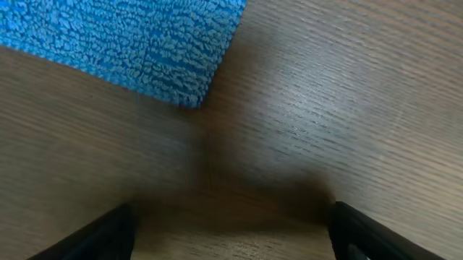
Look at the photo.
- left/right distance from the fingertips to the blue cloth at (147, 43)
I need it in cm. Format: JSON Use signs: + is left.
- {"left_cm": 2.8}
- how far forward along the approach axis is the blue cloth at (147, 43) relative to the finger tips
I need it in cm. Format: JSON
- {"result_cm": 1.3}
